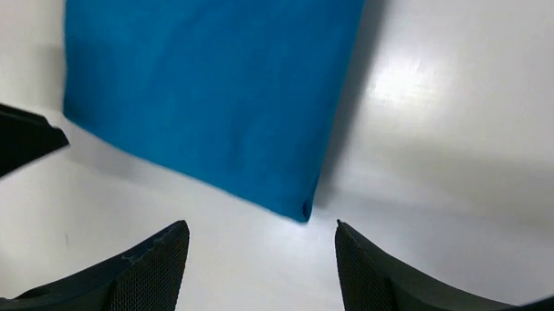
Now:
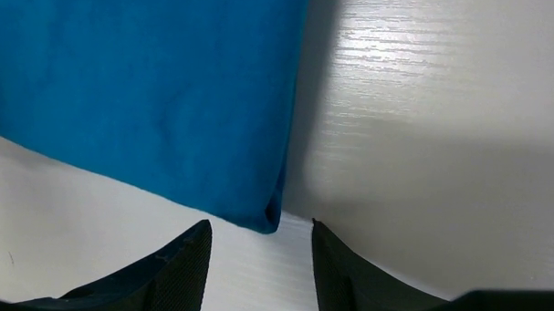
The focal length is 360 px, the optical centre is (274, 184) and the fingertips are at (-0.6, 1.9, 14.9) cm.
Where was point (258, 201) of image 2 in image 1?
[299, 195]
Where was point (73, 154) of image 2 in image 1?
[154, 152]
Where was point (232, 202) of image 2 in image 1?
[278, 198]
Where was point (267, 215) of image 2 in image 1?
[303, 209]
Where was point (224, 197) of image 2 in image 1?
[272, 193]
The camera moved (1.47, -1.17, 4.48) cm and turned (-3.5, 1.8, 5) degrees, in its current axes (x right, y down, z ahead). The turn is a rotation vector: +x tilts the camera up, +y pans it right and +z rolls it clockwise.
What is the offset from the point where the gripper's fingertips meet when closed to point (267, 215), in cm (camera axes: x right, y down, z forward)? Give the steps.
In image 1: (303, 209)
Lens distortion: small
With the camera's turn undone = (303, 209) rotated by (3.5, -1.8, -5) degrees = (293, 185)
Shift in y = 185 - 215 = -30 px
Pixels from centre = 185 - 184 = 1 px
Depth = (focal length × move down - pixels from centre × move ahead) / shift = (360 × (-1.17) - 1 × 4.48) / (-30) = (-421.2 - 4.48) / (-30) = -425.68 / (-30) = 14.2 cm
Right of the camera = (x - centre x) × depth / focal length = (267 - 274) × 14.2 / 360 = -0.3 cm
Down from the camera = (y - centre y) × depth / focal length = (215 - 184) × 14.2 / 360 = 1.2 cm
From the fingertips = (right, down, depth) - fingertips = (-0.3, 1.2, 14.2) - (-0.6, 1.9, 14.9) = (0.3, -0.7, -0.7) cm
Between the fingers? yes
